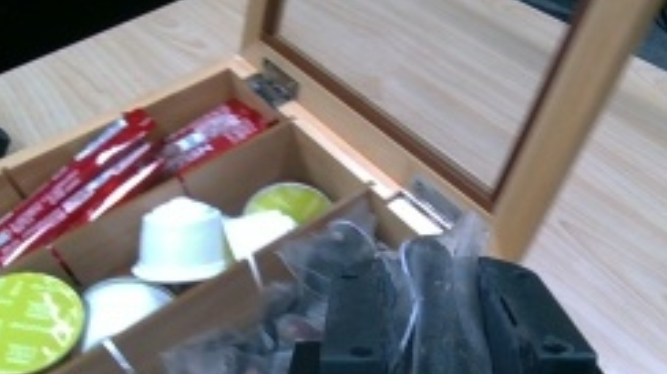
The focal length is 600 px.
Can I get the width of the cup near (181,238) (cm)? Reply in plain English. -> The span of the cup near (181,238) from edge to edge is 4 cm.
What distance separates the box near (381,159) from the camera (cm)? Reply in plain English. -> The box near (381,159) sits 30 cm from the camera.
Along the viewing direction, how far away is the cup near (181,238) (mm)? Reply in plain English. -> Along the camera's viewing axis, the cup near (181,238) is 281 mm out.
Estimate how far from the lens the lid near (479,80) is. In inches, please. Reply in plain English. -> The estimated depth of the lid near (479,80) from the camera is 10 in.
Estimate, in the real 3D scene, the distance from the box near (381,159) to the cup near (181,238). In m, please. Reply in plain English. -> The segment joining the box near (381,159) and the cup near (181,238) has a length of 0.10 m.
